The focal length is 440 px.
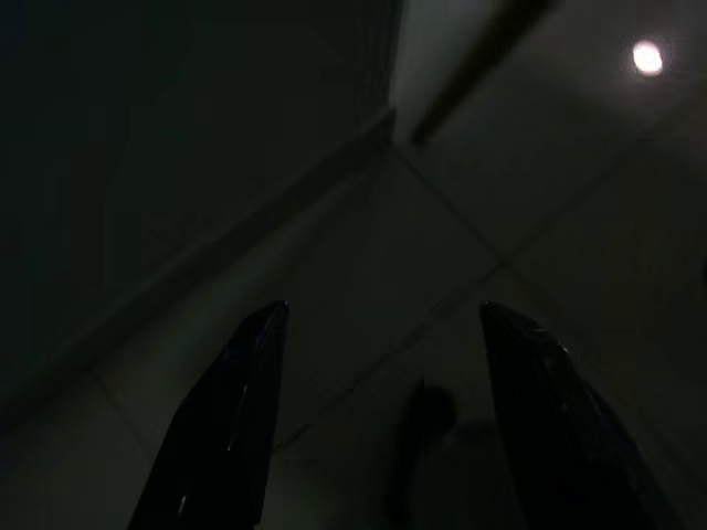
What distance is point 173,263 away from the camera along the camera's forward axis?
600 millimetres

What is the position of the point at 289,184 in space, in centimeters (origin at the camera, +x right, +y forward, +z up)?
(-9.0, 61.5, 11.5)

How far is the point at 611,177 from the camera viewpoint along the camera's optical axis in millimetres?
770

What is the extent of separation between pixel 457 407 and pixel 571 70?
25.26 inches

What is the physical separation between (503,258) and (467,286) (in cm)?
7.6

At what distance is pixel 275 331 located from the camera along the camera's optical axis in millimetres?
99

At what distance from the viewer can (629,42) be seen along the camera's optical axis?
0.82 metres

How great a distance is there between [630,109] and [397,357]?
2.048 feet

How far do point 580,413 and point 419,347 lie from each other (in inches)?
22.61

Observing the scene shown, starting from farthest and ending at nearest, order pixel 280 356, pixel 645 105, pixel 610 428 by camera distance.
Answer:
1. pixel 645 105
2. pixel 280 356
3. pixel 610 428

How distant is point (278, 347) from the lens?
102 millimetres

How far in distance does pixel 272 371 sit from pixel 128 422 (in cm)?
66.6

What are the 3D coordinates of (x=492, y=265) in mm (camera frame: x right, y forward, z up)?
(210, 679, 4)

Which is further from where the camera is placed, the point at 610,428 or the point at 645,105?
the point at 645,105

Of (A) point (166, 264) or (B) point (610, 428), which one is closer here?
(B) point (610, 428)

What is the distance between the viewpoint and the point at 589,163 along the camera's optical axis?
77.2 centimetres

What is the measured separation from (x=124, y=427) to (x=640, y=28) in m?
1.13

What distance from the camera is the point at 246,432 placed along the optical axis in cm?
7.6

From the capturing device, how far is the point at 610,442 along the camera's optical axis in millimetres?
69

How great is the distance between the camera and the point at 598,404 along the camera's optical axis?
7.4cm

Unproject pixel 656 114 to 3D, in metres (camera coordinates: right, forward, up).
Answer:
(0.545, 0.794, 0.279)

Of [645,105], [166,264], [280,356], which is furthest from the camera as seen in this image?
[645,105]
